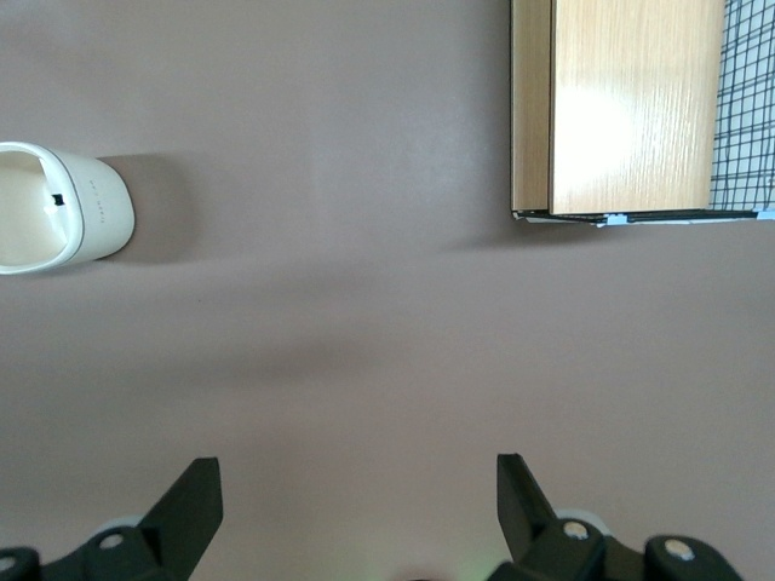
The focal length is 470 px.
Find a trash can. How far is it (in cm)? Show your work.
Location: (65, 205)
Opposite edges: (67, 154), (67, 264)
Size in pixels = 264 - 154 = 110 px
Real size ≈ 11.7 cm
Depth = focal length × real size / size in pixels = 470 × 11.7 / 110 = 50.0 cm
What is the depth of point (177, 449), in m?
0.662
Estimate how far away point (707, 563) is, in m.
0.084
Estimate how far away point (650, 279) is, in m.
0.631
